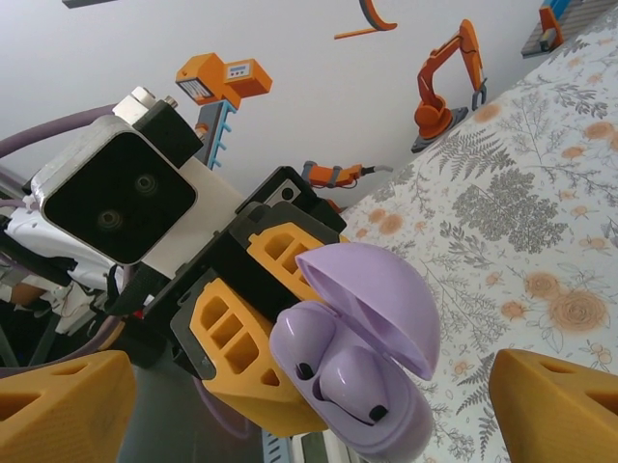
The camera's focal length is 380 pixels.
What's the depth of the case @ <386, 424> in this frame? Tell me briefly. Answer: I'd estimate 80 mm.
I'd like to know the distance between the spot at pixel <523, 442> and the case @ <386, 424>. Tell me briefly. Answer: 30 mm
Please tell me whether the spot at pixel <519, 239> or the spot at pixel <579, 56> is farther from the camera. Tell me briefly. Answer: The spot at pixel <579, 56> is farther.
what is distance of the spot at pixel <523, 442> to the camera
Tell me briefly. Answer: Maybe 81 mm.
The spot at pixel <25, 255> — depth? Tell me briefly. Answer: I'd say 405 mm.
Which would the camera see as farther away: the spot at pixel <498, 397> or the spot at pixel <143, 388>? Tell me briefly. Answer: The spot at pixel <143, 388>, I'd say.
